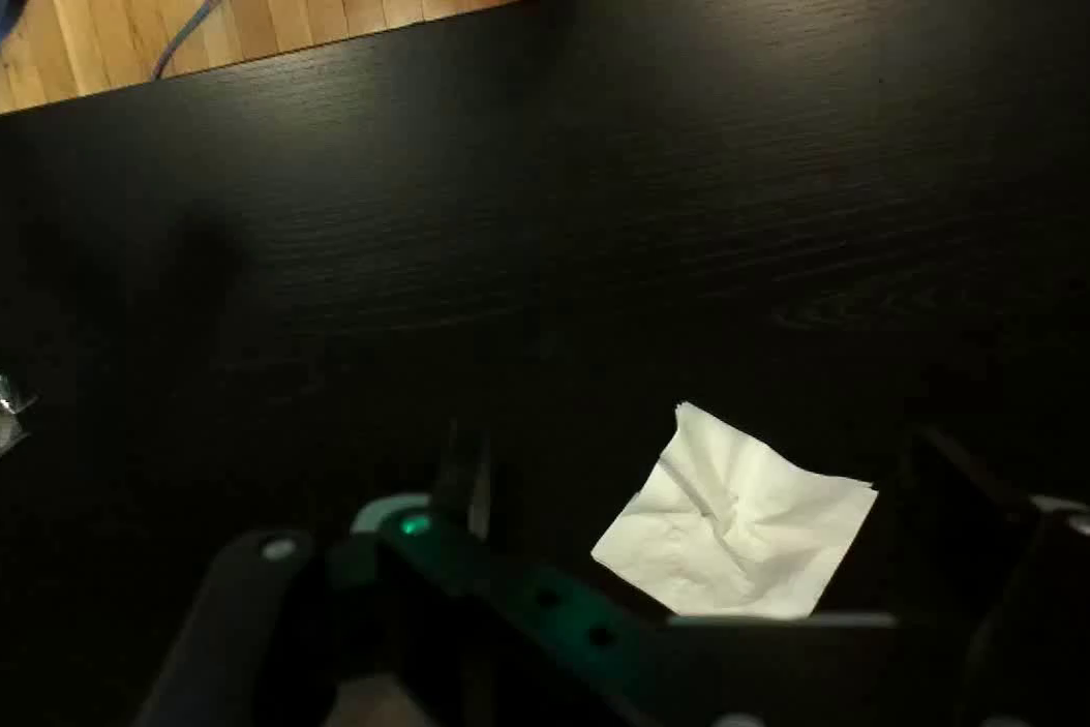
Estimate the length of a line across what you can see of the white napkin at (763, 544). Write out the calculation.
Actual size ≈ 15.5 cm
Opposite edges: (648, 477), (828, 581)
Size in the image = √((828 - 648)² + (581 - 477)²) = 208 px
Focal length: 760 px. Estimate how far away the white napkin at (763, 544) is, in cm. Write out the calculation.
Depth = focal length × actual size / size in the image = 760 × 15.5 / 208 = 56.6 cm
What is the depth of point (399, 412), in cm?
59.8
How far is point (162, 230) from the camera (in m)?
0.589
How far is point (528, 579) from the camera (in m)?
0.095
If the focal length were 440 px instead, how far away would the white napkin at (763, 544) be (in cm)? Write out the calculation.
Depth = focal length × actual size / size in the image = 440 × 15.5 / 208 = 32.8 cm
